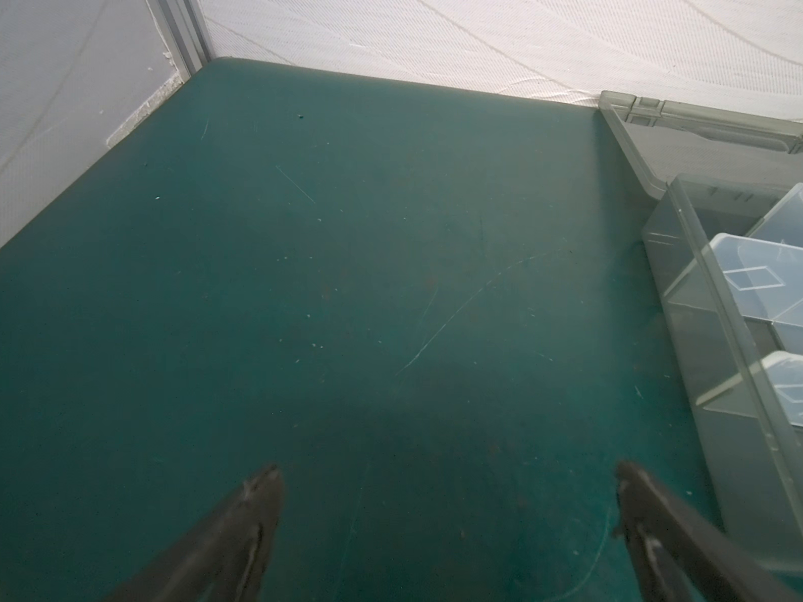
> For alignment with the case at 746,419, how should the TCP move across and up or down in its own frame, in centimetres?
The gripper should go 12.7 cm to the right and 2.2 cm down.
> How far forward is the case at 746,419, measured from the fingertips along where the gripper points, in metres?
Close to 0.043 m.
